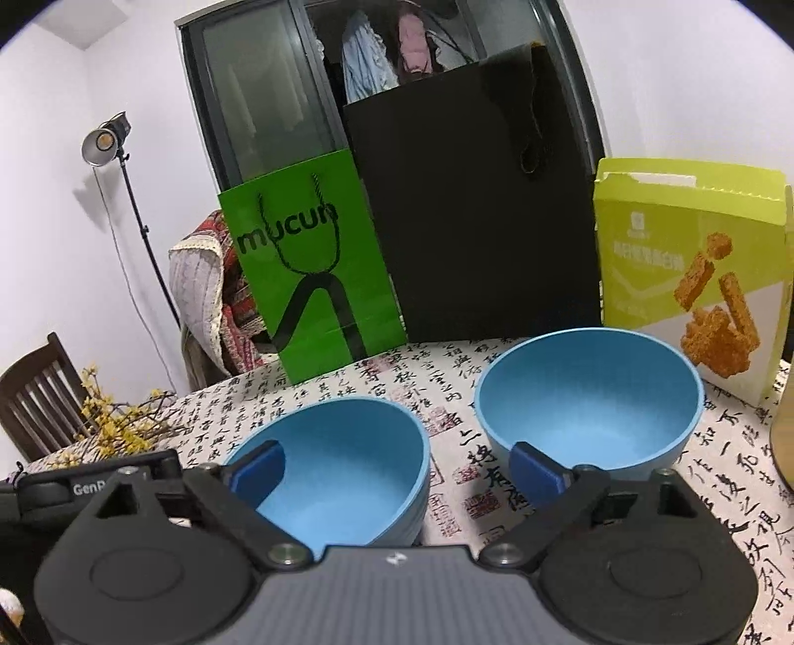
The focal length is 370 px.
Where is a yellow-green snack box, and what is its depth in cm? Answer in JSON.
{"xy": [695, 240], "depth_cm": 22.3}
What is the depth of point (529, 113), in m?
0.297
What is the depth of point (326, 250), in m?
0.444
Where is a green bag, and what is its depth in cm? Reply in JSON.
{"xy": [298, 223], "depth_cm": 42.3}
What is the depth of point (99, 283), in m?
1.240
